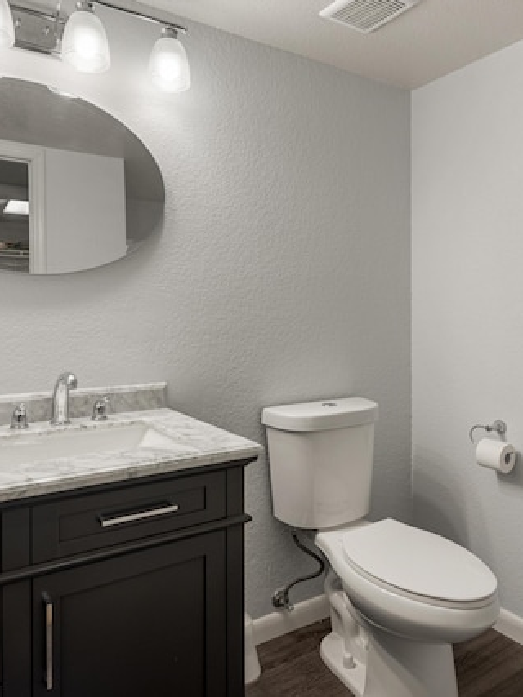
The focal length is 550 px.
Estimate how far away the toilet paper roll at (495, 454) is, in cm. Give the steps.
Edge pixels: (474, 456), (517, 456)
Physical span ≈ 15.2 cm
Apparent span = 517 - 474 = 43 px
Distance from the camera = focal length * physical span / apparent span = 550 * 15.2 / 43 = 194.4 cm
